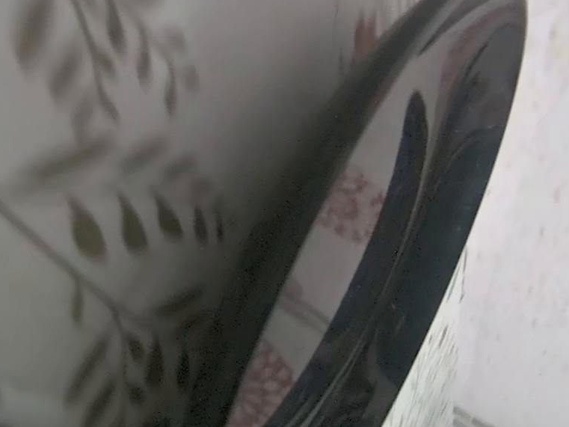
What's the distance from my viewpoint to the spot at x=143, y=352? (Unit: millimetres) Roughly is fine. Leave out the unit.
89

does the spot at x=515, y=35 sit closer to the lens than the spot at x=185, y=136 does
(yes/no)
No

Compared with the spot at x=165, y=143, is the spot at x=527, y=244 closer to the camera? (yes/no)
No

depth of the spot at x=191, y=105
(Unit: millimetres) Roughly is fine. Leave out the unit.
77

